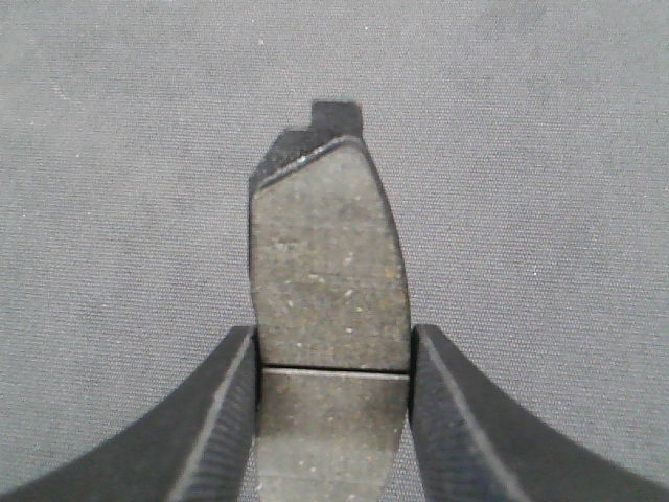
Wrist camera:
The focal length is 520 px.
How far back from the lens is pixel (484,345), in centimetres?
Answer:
28.2 centimetres from the camera.
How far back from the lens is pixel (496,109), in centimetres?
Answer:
32.3 centimetres from the camera.
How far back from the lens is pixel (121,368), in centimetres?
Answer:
29.8 centimetres from the camera.
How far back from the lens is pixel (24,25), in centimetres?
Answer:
38.0 centimetres from the camera.
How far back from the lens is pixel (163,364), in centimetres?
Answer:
29.6 centimetres from the camera.
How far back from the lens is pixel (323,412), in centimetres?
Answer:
11.9 centimetres from the camera.
